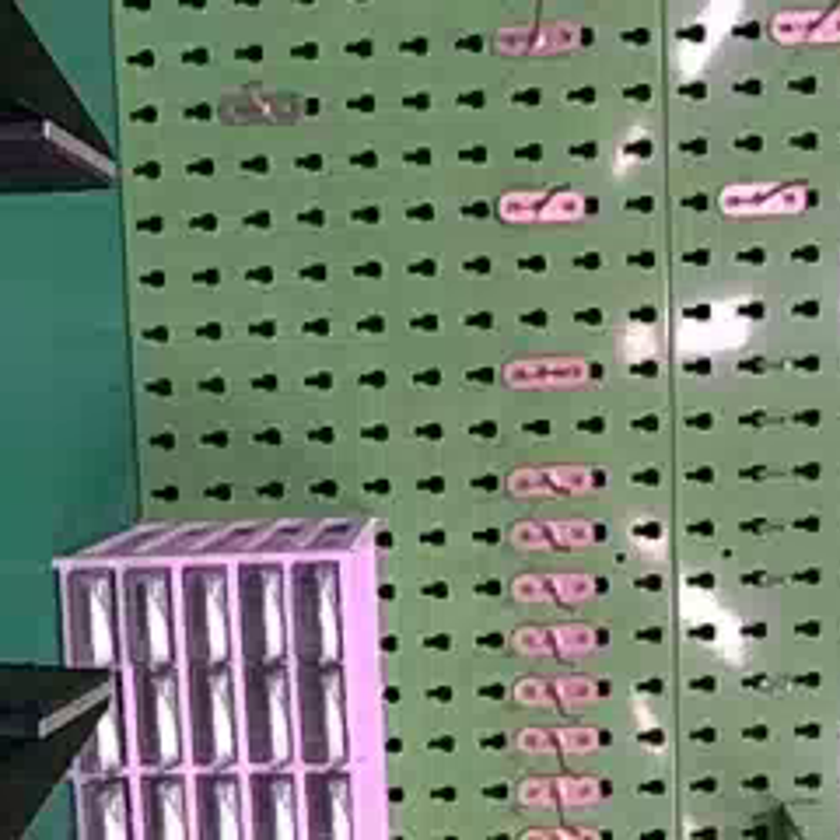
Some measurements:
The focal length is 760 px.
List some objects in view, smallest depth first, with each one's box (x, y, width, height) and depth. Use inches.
- pink pegboard hook: [494, 21, 90, 35], 26.5 in
- pink pegboard hook: [497, 189, 91, 35], 26.7 in
- pink pegboard hook: [721, 182, 91, 38], 26.7 in
- pink pegboard hook: [500, 357, 102, 35], 27.3 in
- pink pegboard hook: [508, 466, 98, 34], 27.5 in
- pink pegboard hook: [511, 518, 91, 35], 27.6 in
- pink pegboard hook: [511, 574, 87, 35], 27.8 in
- pink pegboard hook: [511, 623, 95, 39], 27.8 in
- pink pegboard hook: [511, 672, 95, 46], 28.0 in
- pink pegboard hook: [518, 774, 88, 38], 28.2 in
- pink pegboard hook: [514, 728, 88, 28], 28.2 in

